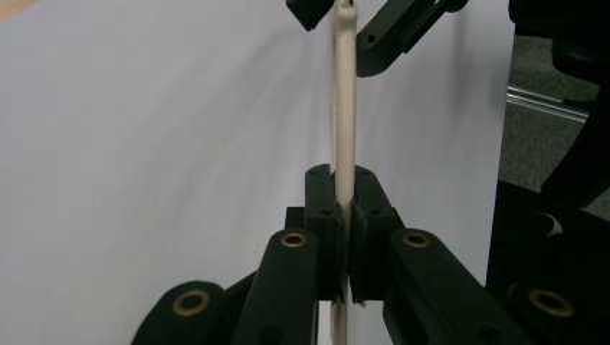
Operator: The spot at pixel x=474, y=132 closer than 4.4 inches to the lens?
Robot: No
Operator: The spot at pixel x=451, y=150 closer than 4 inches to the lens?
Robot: No
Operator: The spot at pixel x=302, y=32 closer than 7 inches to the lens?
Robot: No
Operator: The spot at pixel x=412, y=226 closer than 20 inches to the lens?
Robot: Yes
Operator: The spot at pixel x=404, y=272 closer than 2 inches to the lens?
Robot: No
